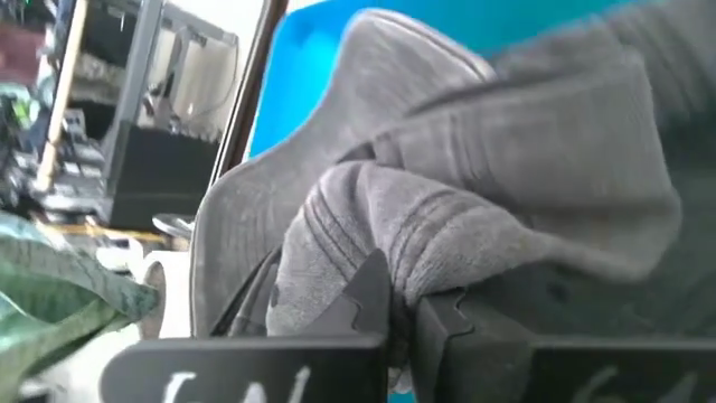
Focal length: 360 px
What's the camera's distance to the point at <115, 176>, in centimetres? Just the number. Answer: 199.2
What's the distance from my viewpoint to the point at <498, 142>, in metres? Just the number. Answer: 0.105
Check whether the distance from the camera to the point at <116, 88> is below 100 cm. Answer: No.
